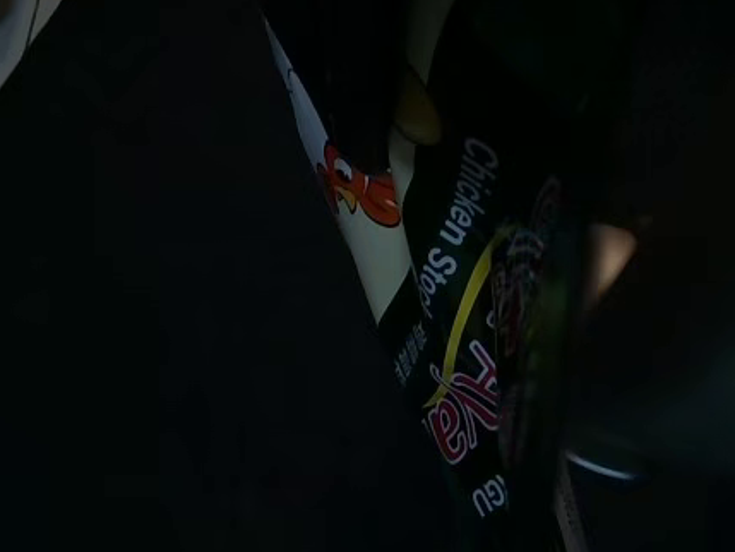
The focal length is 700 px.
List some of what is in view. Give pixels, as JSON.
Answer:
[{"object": "dark pack labelled chicken stock", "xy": [456, 331]}]

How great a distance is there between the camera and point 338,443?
662mm

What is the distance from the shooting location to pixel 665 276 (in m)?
0.124

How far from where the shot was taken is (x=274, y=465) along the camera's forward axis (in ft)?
2.189

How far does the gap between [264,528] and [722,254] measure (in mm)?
620

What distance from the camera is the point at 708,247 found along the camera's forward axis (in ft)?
0.422

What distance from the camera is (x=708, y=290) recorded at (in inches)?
4.49

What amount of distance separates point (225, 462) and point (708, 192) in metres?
0.606

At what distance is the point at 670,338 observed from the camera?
0.124 metres

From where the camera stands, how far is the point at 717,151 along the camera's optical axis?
0.109m

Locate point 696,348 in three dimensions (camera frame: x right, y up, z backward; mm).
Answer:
(57, -12, -120)

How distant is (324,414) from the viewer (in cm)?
66.3

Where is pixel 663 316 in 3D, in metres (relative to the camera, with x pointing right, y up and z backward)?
(0.053, -0.007, -0.124)
